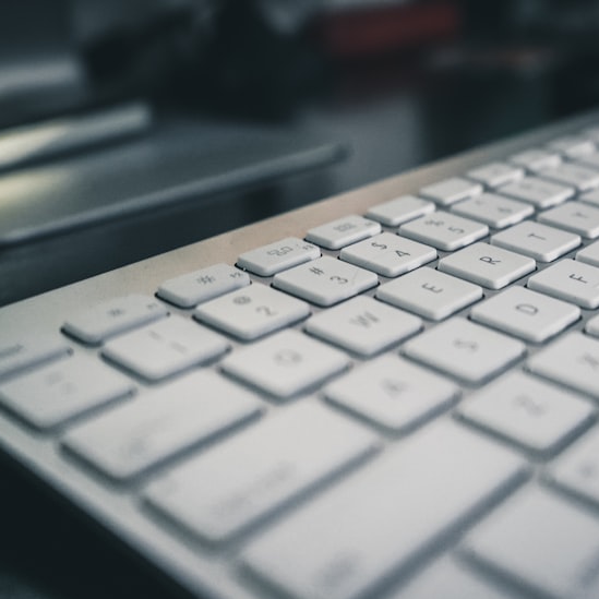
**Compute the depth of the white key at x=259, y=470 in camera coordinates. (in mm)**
I'd say 124 mm.

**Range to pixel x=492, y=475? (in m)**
About 0.124 m.

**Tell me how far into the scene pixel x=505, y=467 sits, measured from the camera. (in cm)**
Looks like 12.5 cm.

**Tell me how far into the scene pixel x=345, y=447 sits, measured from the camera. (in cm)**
Somewhere near 12.8 cm.

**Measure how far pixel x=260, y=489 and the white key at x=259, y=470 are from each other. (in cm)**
My estimate is 0.4 cm.

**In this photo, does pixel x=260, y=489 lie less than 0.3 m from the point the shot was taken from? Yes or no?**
yes

